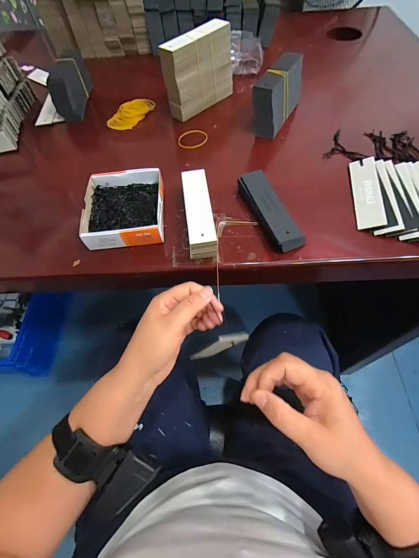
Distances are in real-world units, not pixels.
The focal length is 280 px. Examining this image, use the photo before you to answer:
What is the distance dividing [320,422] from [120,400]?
17.9 centimetres

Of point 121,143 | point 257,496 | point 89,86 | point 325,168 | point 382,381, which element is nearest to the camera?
point 257,496

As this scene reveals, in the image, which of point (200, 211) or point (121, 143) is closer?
point (200, 211)

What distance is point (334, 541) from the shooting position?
0.802 feet

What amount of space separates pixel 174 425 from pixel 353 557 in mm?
281

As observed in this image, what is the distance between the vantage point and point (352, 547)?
0.24 meters

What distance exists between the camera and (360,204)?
0.37m

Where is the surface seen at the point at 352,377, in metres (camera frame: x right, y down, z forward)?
(0.498, 0.342, 0.966)

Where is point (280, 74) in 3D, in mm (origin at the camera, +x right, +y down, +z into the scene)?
(106, -305, 415)

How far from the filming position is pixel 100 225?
0.36 m

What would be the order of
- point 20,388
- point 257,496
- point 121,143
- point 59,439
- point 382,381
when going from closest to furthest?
point 59,439 < point 257,496 < point 121,143 < point 382,381 < point 20,388

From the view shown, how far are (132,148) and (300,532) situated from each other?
0.57m

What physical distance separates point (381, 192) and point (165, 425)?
0.47 meters

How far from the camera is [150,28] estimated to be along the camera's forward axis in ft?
1.97

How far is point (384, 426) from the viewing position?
888mm

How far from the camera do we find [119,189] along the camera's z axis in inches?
15.54

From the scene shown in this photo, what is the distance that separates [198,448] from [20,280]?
3.401 ft

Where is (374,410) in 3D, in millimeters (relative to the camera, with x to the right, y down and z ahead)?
(543, 431, 913)

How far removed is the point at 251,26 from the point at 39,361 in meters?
1.18

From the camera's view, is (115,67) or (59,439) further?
(115,67)

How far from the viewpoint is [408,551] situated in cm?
21.9

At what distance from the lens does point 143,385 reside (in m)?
0.27

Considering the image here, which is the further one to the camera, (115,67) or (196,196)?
(115,67)
